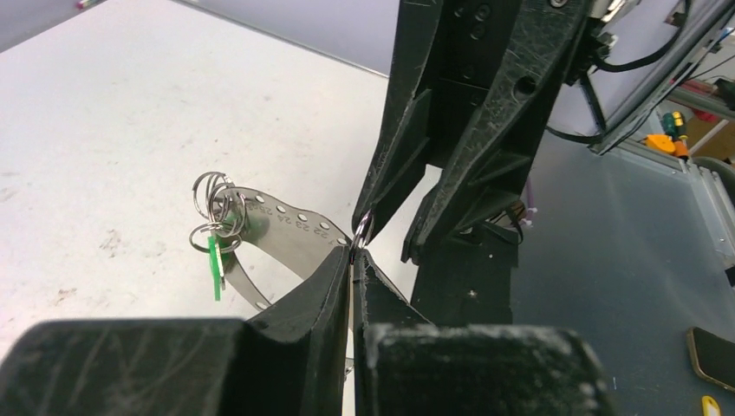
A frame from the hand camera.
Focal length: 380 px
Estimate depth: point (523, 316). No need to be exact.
49 cm
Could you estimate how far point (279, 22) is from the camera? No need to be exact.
80 cm
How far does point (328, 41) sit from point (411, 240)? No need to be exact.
76 cm
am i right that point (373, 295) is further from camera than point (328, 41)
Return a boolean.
false
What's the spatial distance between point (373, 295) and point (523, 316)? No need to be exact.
46 cm
